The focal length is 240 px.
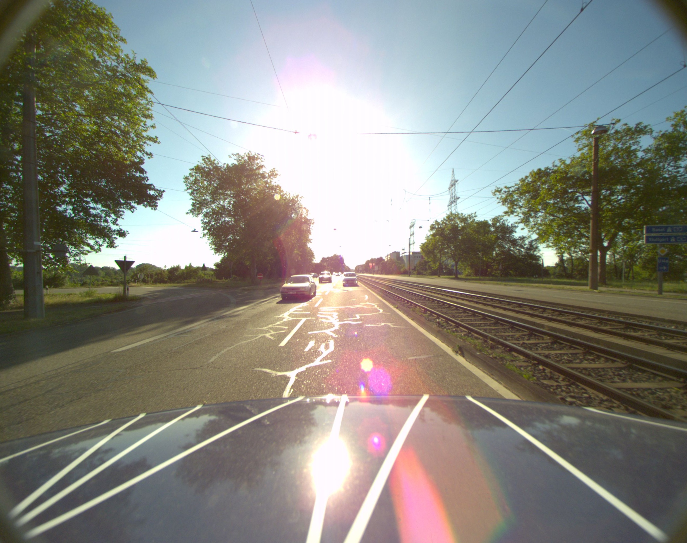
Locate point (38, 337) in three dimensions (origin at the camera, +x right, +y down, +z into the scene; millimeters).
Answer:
(-9420, 1959, 7423)

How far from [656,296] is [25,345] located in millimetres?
28544

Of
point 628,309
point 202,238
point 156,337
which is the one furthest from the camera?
point 202,238

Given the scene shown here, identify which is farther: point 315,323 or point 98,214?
point 98,214

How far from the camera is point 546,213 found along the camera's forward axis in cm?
2312

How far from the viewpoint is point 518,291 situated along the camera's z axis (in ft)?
63.0

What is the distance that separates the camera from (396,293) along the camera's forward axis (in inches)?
715

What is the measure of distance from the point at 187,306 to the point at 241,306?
3.92 m

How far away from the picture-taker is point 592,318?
8026 mm

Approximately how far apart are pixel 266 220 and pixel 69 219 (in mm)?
18296

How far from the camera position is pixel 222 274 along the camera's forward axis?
7114 cm

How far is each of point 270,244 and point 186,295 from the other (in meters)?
16.0

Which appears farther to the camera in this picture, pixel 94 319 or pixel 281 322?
pixel 94 319

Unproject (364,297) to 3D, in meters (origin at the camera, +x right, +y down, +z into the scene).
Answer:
(1.22, 1.45, 15.33)

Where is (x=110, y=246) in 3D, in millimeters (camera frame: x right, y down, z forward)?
(-17594, -2077, 18098)

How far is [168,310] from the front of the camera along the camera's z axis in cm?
1251

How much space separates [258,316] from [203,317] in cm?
224

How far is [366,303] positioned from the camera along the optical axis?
1236 cm

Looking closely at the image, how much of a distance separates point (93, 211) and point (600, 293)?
3317cm

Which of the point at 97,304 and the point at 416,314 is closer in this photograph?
the point at 416,314

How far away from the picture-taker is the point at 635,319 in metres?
7.13

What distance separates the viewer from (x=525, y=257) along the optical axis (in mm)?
59646

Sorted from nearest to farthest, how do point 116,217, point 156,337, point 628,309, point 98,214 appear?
point 156,337 < point 628,309 < point 98,214 < point 116,217
